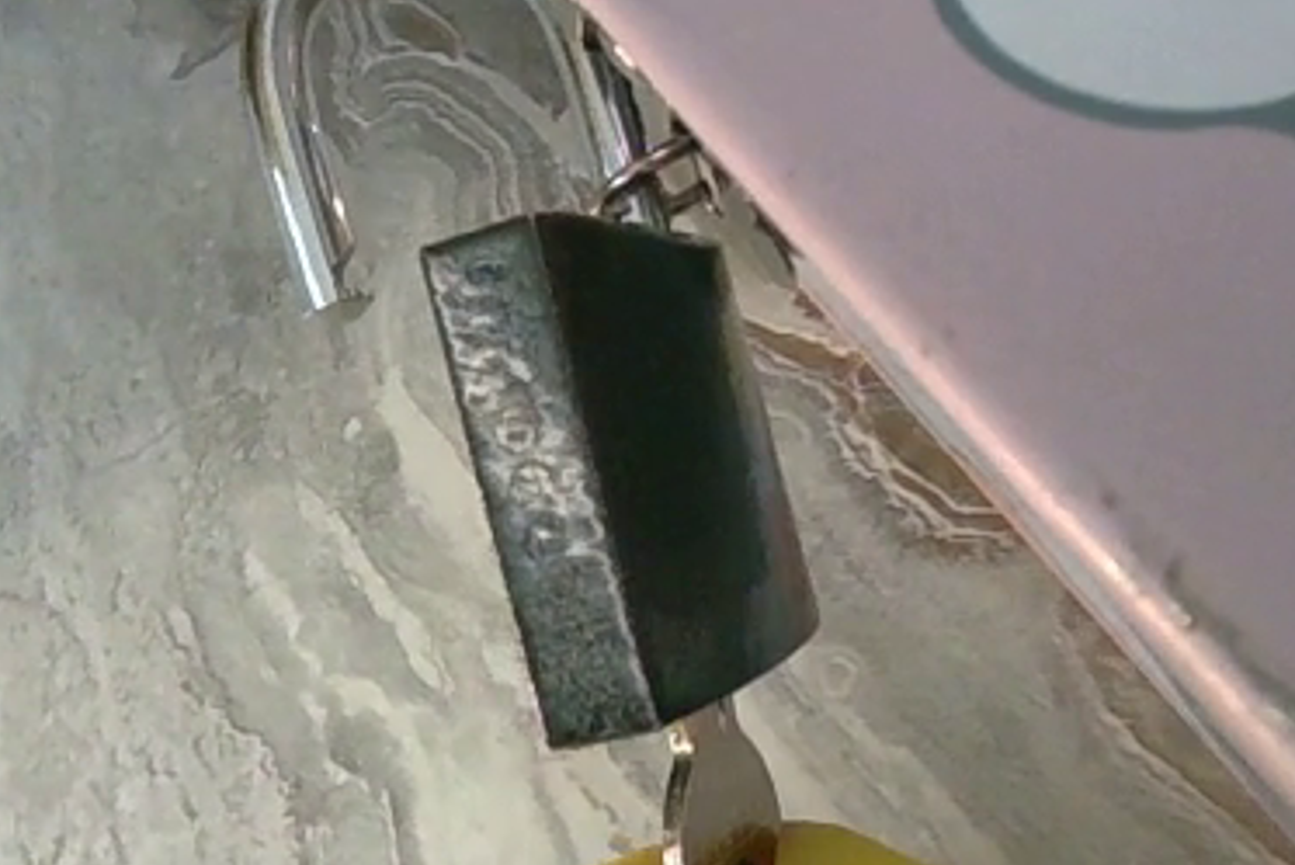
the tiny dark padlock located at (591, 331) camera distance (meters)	0.08
